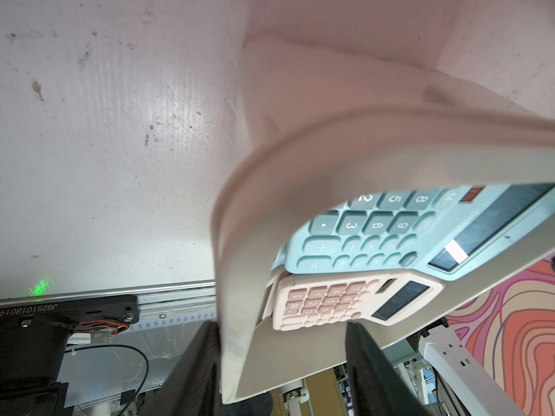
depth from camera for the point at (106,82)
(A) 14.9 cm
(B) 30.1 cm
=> A
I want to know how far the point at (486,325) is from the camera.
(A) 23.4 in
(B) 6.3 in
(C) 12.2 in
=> A
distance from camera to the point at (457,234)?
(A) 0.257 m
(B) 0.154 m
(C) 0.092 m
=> B
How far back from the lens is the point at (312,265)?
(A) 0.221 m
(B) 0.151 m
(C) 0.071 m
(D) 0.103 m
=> B
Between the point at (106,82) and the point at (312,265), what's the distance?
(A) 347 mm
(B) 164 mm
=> B
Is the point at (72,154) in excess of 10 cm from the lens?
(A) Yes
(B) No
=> A
